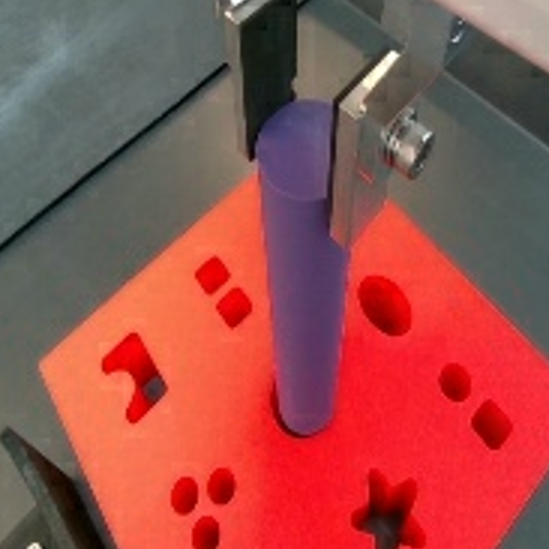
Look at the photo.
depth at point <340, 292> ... 18 cm.
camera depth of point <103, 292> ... 38 cm.
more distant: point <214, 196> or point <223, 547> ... Point <214, 196>.
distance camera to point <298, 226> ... 14 cm.
